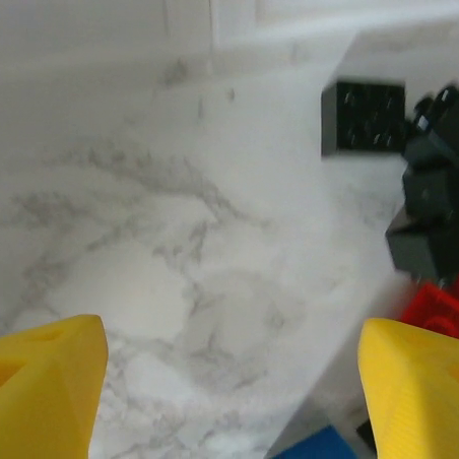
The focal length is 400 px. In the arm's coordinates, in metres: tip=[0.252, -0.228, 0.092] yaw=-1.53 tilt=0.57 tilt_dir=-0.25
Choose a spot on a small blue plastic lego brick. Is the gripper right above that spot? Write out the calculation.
Small blue plastic lego brick: at (326, 444)
Where the gripper would land: (200, 286)
Offset right in the image ≈ 0.056 m
Offset up in the image ≈ -0.070 m
Image right, in the arm's axes = (cos(yaw), sin(yaw)) = (cos(-1.53), sin(-1.53)) = (0.041, -0.999)
Image up, in the arm's axes = (-sin(yaw), cos(yaw)) = (0.999, 0.041)
Move = offset right × image right + offset up × image up = 0.056 × (0.041, -0.999) + (-0.070) × (0.999, 0.041) = (-0.068, -0.059) m
New position = tip + move = (0.252, -0.228) + (-0.068, -0.059) = (0.184, -0.287) m
Length of the move = √((-0.068)² + (-0.059)²) = 0.090 m
Lined up (within 0.02 m)? 0.090 ≥ 0.02, so no
